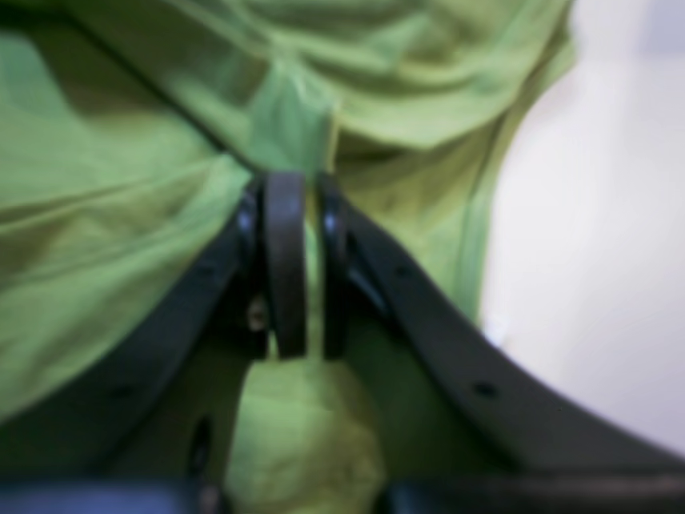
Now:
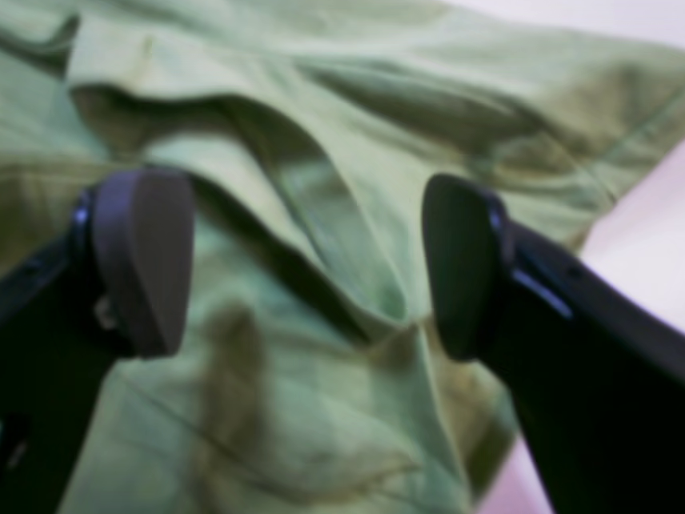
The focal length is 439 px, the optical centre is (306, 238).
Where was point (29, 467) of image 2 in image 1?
on the gripper
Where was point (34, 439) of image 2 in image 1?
on the gripper
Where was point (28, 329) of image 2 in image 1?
on the gripper
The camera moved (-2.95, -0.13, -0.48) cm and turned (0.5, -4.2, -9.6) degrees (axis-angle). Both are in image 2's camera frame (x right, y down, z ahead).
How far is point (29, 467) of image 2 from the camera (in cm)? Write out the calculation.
Match in image 1: it moves with the camera, so can't triangulate
Estimated depth ≈ 6.4 cm
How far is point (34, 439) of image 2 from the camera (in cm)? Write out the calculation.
Match in image 1: it moves with the camera, so can't triangulate
Estimated depth ≈ 6.5 cm
